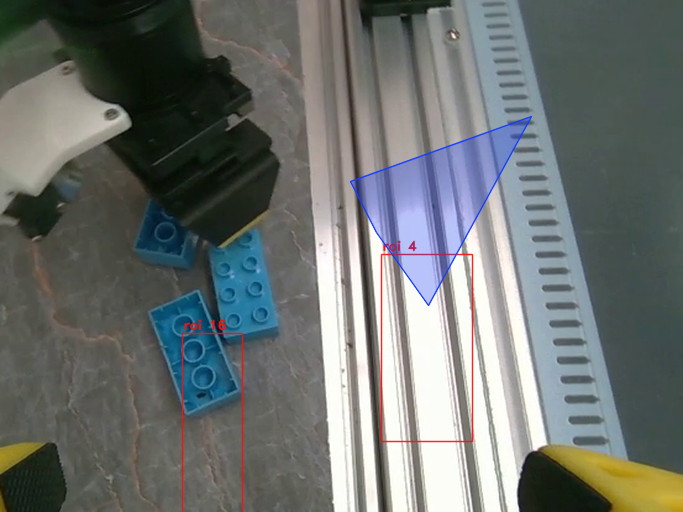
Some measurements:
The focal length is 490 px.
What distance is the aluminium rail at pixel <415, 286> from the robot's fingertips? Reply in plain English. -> The aluminium rail at pixel <415, 286> is located 22.4cm from the end effector's fingertips.
